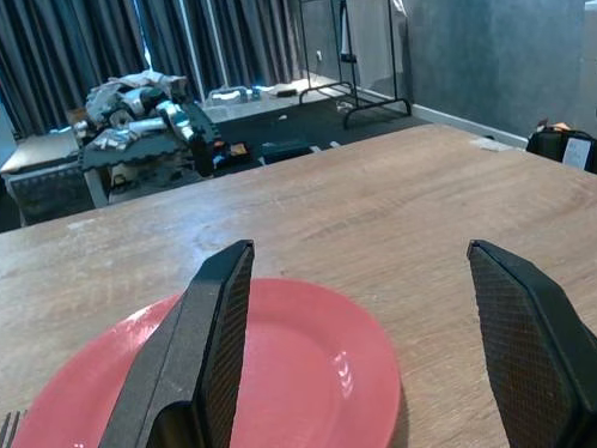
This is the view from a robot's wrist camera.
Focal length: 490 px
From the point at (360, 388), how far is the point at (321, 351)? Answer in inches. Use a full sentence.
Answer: The Euclidean distance from the point at (360, 388) to the point at (321, 351) measures 1.6 in.
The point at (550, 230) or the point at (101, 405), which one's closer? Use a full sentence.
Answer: Comparing the point at (101, 405) and the point at (550, 230), the smaller distance from the camera belongs to the point at (101, 405).
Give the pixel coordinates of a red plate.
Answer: (284, 380)
